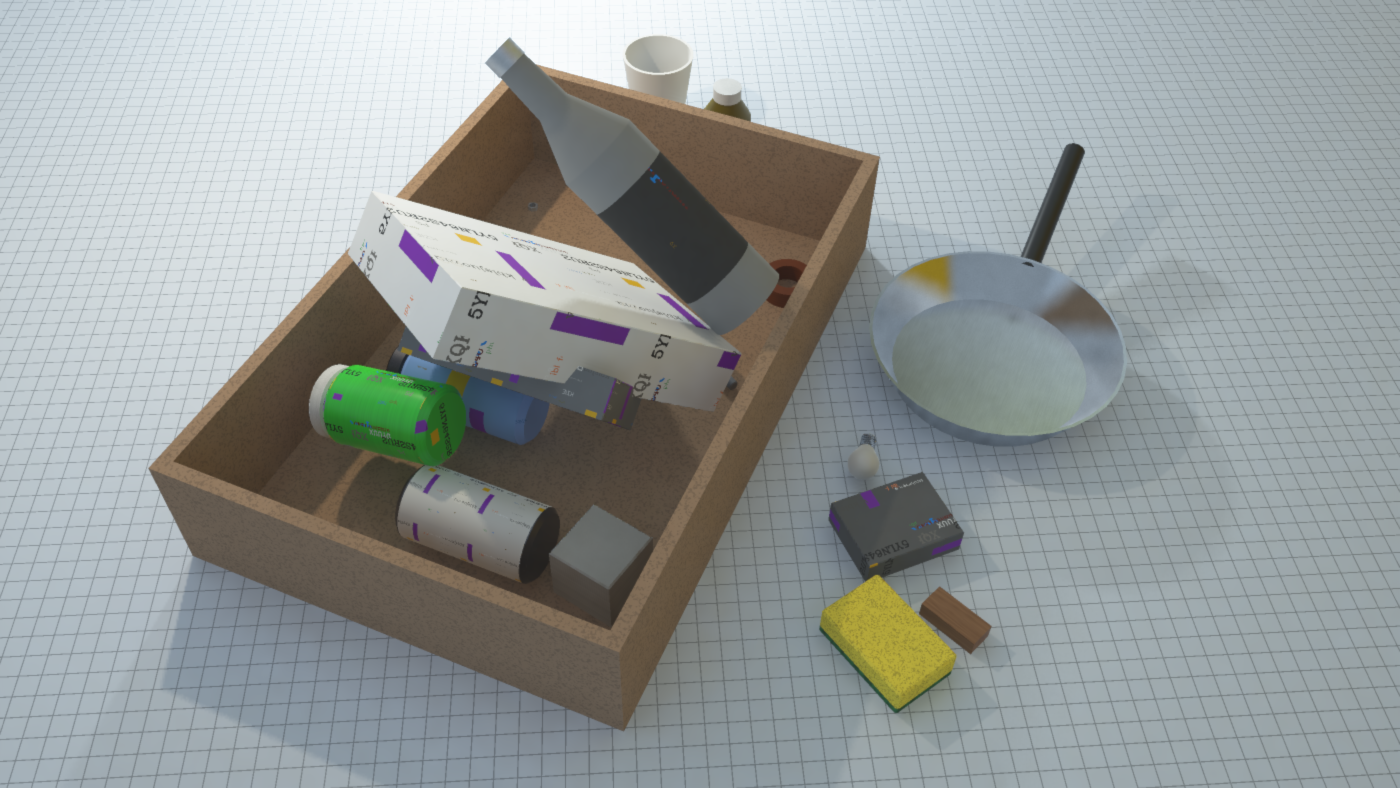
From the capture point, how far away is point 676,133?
1297 millimetres

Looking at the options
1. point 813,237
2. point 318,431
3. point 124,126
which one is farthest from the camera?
point 124,126

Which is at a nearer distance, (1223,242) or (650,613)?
(650,613)

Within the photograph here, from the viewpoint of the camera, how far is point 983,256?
1.25 metres

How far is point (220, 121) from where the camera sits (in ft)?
4.74

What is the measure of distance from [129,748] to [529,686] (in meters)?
0.30

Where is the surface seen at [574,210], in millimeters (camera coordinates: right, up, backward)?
(-135, 198, -1347)

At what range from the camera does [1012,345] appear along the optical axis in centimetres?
122.5

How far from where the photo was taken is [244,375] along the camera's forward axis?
3.364 ft

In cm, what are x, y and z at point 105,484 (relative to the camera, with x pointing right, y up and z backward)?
(-52.2, -8.0, -109.8)

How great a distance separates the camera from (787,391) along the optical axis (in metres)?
1.16

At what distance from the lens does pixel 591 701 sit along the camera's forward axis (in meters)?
0.94

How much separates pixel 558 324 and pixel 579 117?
0.18 metres

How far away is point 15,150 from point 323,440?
0.59 m

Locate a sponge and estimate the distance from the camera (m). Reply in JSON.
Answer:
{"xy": [887, 643], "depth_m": 0.975}

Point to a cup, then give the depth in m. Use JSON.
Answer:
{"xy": [659, 60], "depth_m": 1.432}

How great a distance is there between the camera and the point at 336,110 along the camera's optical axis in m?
1.46

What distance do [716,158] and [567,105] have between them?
303mm

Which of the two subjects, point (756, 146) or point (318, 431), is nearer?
point (318, 431)
